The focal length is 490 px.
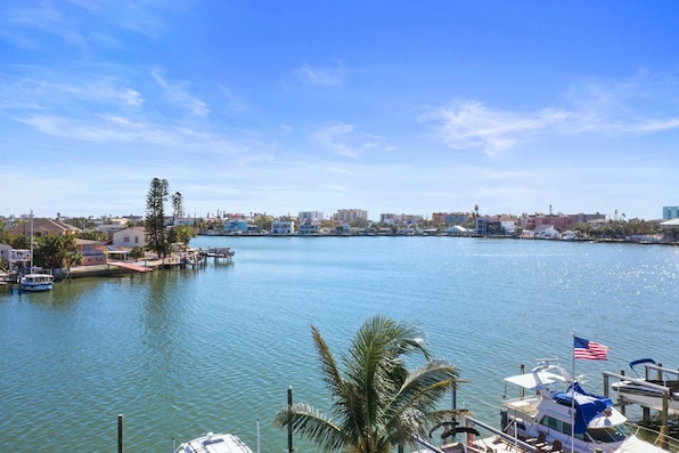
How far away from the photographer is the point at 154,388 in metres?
23.6

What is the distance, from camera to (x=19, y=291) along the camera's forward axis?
54468mm

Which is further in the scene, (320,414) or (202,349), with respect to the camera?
(202,349)

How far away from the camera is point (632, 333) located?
3549 centimetres

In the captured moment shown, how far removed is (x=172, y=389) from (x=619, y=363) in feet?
80.1

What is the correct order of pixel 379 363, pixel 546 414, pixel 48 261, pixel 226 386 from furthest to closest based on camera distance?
1. pixel 48 261
2. pixel 226 386
3. pixel 546 414
4. pixel 379 363

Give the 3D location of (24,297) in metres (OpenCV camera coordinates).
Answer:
(-32.83, 7.38, 51.50)

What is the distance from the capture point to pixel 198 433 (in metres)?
18.6

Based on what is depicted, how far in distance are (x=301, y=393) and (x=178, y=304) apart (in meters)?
30.1

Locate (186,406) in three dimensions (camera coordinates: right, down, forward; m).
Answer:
(-6.60, 7.76, 21.25)

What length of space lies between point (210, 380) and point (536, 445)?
16.0m

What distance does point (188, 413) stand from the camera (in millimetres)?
20531

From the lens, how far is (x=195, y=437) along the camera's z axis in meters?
18.1

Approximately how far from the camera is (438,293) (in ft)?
183

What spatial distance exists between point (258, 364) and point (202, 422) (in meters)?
7.81

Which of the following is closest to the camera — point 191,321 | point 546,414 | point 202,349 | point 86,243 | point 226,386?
point 546,414

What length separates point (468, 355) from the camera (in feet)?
96.4

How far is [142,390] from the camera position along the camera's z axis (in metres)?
23.3

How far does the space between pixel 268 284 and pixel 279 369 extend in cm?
3901

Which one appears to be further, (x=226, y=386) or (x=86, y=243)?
(x=86, y=243)

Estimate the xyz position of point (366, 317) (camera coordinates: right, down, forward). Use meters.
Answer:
(2.32, 7.86, 42.18)

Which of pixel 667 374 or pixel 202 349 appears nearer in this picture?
pixel 667 374

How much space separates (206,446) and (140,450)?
4.10 m
